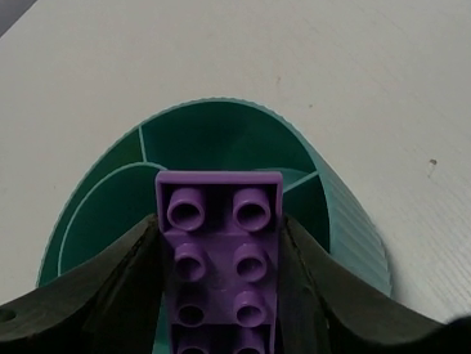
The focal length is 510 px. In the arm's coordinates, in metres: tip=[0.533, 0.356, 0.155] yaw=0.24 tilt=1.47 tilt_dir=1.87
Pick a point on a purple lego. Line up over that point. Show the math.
Purple lego: at (220, 267)
Spot straight below the gripper: (221, 227)
Error right in the picture ≈ 0.003 m
Error up in the picture ≈ -0.014 m
Picture right, in the arm's axes = (cos(yaw), sin(yaw)) = (cos(0.24), sin(0.24)) = (0.971, 0.238)
Picture up, in the arm's axes = (-sin(yaw), cos(yaw)) = (-0.238, 0.971)
Move = error right × picture right + error up × picture up = 0.003 × (0.971, 0.238) + (-0.014) × (-0.238, 0.971) = (0.006, -0.013) m
Target = tip + move = (0.533, 0.356) + (0.006, -0.013) = (0.539, 0.343) m
Distance to move = √(0.006² + (-0.013)²) = 0.014 m
Already lined up (within 0.02 m)? 0.014 < 0.02, so yes
